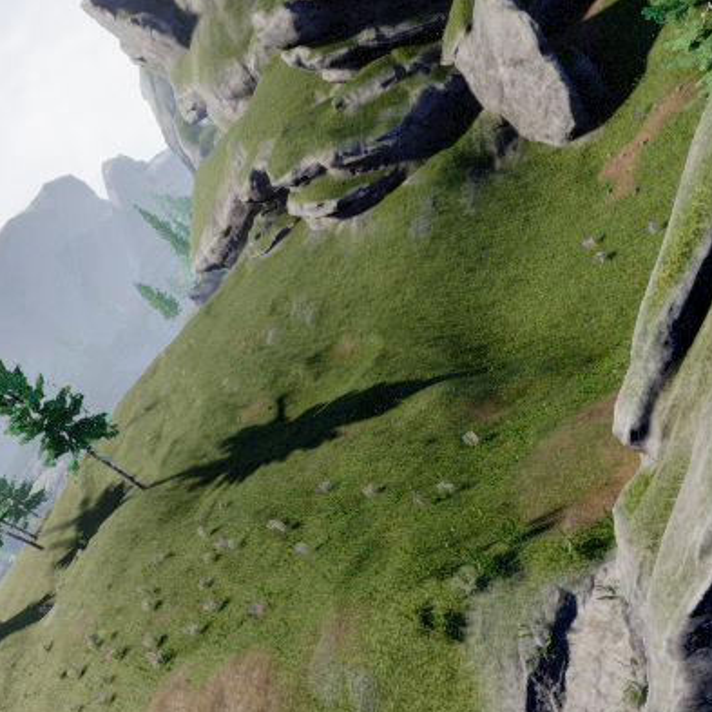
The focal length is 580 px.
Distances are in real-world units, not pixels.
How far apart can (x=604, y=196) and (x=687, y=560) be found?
91.8ft

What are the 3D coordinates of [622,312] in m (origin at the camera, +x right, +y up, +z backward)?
(11.11, 1.61, -25.76)

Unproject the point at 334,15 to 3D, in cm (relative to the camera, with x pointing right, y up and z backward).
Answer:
(-169, 2238, -4222)

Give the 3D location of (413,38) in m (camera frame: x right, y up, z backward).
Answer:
(3.60, 20.56, -41.92)

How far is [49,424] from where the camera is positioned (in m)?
33.6

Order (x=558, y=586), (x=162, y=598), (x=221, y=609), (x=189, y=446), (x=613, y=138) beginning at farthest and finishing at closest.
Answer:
(x=189, y=446) → (x=613, y=138) → (x=162, y=598) → (x=221, y=609) → (x=558, y=586)

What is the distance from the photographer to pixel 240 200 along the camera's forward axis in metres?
57.6

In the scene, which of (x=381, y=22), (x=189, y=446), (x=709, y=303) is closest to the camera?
(x=709, y=303)

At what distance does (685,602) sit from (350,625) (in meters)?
10.5

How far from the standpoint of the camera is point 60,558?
4373 centimetres

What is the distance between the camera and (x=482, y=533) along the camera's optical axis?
1588 centimetres

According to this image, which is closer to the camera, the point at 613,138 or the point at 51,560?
the point at 613,138

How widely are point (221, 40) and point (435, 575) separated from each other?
2635 inches

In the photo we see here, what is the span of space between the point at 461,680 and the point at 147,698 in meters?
14.0

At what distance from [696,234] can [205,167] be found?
66.6 m

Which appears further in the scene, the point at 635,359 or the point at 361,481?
the point at 361,481

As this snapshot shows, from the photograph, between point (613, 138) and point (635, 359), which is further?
point (613, 138)

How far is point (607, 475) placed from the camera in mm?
15101

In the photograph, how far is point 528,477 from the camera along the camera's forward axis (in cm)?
1759

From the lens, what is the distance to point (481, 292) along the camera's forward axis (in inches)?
1319

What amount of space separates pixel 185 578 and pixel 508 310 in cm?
2122

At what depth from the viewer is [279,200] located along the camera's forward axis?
182 ft

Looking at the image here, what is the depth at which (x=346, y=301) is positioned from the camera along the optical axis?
3971cm
